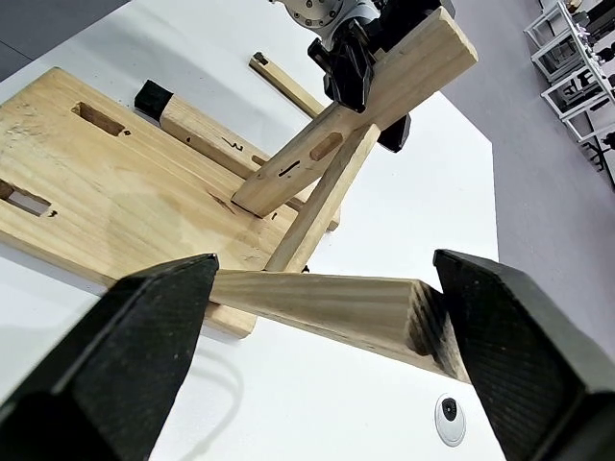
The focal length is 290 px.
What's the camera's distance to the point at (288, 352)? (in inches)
10.9 in
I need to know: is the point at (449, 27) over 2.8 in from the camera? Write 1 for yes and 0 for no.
1
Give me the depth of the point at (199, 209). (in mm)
261 mm
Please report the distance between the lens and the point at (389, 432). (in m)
0.302 m
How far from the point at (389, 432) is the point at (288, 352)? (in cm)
13.8 cm
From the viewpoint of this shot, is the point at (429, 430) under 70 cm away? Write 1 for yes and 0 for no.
1
